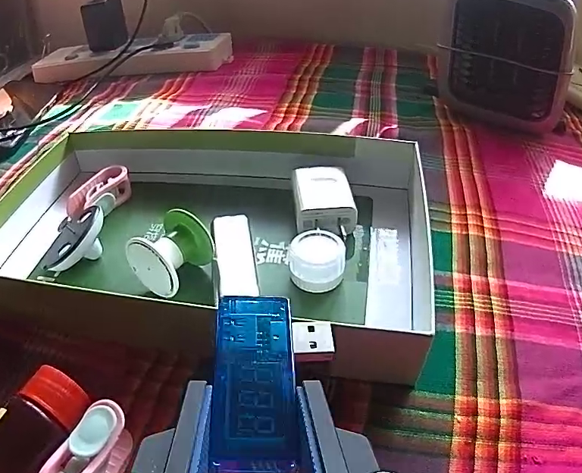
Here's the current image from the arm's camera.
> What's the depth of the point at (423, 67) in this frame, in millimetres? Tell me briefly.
Around 497 millimeters.
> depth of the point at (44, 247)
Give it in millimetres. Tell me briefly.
Somewhere near 260 millimeters.
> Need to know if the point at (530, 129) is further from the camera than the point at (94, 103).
no
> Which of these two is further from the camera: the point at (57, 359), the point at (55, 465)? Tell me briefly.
The point at (57, 359) is more distant.
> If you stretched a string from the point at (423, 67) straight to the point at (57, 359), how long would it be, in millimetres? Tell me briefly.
It comes to 474 millimeters.
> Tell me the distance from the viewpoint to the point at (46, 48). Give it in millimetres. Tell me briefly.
That's 665 millimeters.
